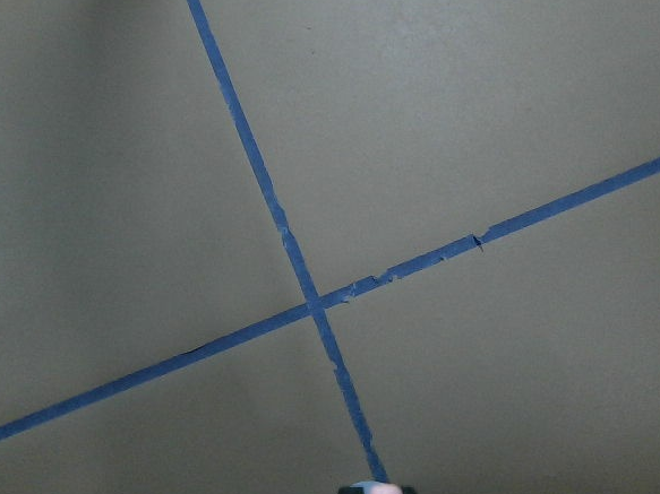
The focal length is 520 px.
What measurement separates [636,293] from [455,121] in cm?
17.5

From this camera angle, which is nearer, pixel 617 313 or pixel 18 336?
pixel 617 313

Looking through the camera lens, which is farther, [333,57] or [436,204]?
[333,57]

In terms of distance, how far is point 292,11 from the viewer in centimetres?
41.8

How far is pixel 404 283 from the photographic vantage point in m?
0.38

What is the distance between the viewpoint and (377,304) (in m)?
0.38

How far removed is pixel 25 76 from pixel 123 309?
0.22 m

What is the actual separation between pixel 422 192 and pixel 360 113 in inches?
3.08

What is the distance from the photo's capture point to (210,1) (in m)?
0.43

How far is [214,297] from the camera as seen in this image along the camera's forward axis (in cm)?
39.4

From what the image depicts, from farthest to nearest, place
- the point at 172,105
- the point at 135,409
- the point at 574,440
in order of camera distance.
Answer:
the point at 172,105 → the point at 135,409 → the point at 574,440

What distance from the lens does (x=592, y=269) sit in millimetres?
366

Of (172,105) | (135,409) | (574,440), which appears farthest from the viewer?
(172,105)

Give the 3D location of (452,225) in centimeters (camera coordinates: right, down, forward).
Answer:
(8.9, -1.6, 38.1)

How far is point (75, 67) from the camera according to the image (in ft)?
1.42

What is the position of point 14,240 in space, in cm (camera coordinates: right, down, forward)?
(-25.2, -0.5, 41.9)

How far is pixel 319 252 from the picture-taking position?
0.39m

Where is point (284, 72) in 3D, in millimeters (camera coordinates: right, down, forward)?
(-36, -138, 412)

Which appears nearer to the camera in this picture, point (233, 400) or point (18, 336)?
point (233, 400)

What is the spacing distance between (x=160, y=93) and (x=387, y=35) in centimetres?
18.8

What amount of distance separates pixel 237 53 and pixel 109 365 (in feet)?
0.86

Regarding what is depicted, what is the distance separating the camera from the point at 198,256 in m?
0.40

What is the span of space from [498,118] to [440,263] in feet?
0.39
